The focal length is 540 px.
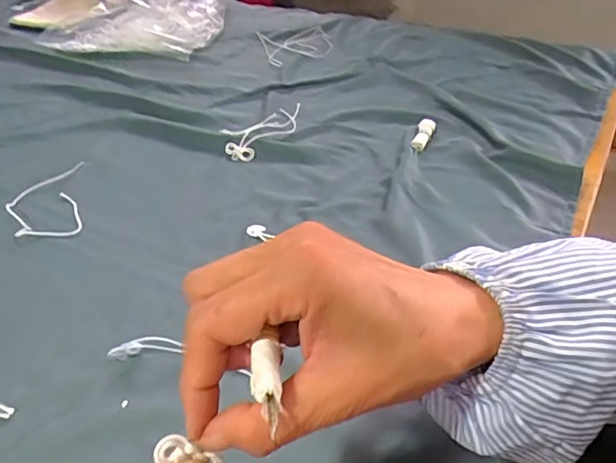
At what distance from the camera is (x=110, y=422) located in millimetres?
353

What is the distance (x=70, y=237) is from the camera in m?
0.527

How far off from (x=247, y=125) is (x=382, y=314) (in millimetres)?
549

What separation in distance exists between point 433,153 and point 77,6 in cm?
85.5

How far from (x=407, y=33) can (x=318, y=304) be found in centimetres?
87.7

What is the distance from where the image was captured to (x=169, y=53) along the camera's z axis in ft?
2.911

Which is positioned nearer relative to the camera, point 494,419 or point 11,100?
point 494,419

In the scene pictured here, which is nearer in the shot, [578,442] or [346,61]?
[578,442]

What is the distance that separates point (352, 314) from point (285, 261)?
32mm

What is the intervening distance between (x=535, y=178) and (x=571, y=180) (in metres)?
0.036

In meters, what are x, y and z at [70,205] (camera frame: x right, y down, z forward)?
(-0.250, -0.027, 0.567)

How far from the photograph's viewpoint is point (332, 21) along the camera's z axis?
99.2cm

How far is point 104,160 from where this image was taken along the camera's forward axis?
633 millimetres

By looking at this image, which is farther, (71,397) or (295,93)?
(295,93)

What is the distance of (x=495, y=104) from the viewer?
2.411 feet

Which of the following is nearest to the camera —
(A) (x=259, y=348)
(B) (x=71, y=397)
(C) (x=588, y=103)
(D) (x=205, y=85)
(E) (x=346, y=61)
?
(A) (x=259, y=348)

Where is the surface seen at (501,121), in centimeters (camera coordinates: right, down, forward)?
(24.5, -13.9, 68.2)

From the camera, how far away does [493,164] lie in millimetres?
595

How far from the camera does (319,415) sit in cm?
20.4

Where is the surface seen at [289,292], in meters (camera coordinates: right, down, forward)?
(-0.007, 0.022, 0.198)

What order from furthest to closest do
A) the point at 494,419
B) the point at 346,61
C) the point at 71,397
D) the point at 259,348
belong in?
the point at 346,61 > the point at 71,397 > the point at 494,419 > the point at 259,348

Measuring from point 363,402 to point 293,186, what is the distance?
1.331 feet

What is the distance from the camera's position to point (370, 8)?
1.912 m
